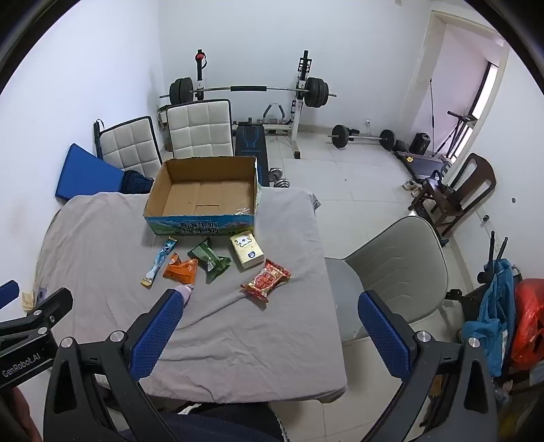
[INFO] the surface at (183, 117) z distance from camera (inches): 39.6
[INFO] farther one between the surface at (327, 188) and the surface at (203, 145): surface at (327, 188)
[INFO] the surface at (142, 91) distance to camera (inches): 49.3
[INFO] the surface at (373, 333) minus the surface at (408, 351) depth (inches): 1.2
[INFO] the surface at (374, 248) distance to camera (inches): 28.0
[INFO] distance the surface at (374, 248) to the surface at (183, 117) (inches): 45.9
